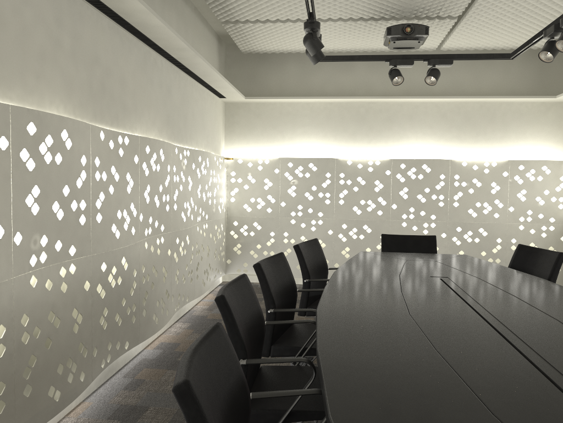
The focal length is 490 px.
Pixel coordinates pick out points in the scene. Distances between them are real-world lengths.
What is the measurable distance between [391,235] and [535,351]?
7.69 feet

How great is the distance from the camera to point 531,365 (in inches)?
51.9

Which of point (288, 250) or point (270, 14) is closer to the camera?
point (270, 14)

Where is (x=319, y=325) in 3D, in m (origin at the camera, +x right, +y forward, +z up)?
(0.13, 1.65, -0.39)

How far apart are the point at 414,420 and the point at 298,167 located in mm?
4365

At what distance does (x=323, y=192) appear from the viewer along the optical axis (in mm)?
5261

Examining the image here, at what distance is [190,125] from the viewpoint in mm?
4230

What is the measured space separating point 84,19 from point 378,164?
11.3ft

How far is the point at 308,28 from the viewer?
2798mm

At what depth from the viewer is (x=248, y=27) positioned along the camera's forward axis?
4.30 meters

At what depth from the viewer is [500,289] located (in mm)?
2285

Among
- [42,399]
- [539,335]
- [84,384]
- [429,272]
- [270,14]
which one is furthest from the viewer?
[270,14]

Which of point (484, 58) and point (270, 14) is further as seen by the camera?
point (270, 14)

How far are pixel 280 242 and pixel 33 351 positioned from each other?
3507mm

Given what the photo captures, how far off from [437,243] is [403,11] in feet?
7.94

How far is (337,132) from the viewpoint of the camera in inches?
211

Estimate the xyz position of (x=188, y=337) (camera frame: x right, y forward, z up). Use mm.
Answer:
(-678, 3548, -918)

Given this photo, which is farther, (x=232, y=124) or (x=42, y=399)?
(x=232, y=124)

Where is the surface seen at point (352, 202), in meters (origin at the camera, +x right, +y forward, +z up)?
(0.76, 5.23, 0.10)

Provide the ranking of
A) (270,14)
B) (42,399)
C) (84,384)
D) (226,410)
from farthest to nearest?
(270,14) → (84,384) → (42,399) → (226,410)

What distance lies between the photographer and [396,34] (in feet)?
12.4

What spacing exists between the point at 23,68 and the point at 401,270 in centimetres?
209

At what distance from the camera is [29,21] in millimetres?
2016
